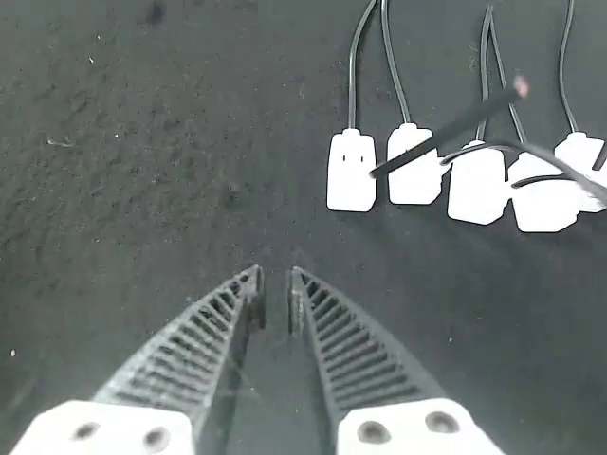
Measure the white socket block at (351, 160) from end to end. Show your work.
Actual size ≈ 5.7 cm
Edge pixels: (351, 129), (351, 210)
Size in pixels = 210 - 129 = 81 px
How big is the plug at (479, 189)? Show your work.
Actual size ≈ 5.0 cm
Edge pixels: (476, 223), (483, 149)
Size in pixels = sqrt((483 - 476)^2 + (223 - 149)^2) = 74 px
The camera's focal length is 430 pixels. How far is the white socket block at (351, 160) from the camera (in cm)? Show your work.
Distance = focal length * actual size / size in pixels = 430 * 5.7 / 81 = 30.3 cm
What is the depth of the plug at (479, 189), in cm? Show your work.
Distance = focal length * actual size / size in pixels = 430 * 5.0 / 74 = 29.1 cm
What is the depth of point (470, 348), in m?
0.266
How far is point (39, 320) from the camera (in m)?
0.261
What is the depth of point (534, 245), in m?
0.288
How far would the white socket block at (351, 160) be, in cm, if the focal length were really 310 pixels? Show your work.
Distance = focal length * actual size / size in pixels = 310 * 5.7 / 81 = 21.8 cm
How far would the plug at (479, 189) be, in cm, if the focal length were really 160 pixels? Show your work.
Distance = focal length * actual size / size in pixels = 160 * 5.0 / 74 = 10.8 cm
